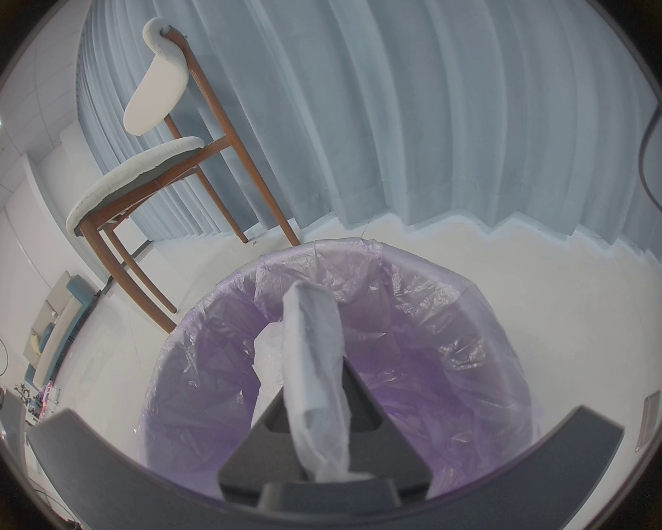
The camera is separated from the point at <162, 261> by 113cm.
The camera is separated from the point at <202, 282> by 68cm.
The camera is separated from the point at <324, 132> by 39cm.
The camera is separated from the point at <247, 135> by 46cm.
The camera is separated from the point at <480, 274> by 32cm.
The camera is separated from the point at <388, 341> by 14cm.
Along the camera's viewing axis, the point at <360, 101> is 36cm out.
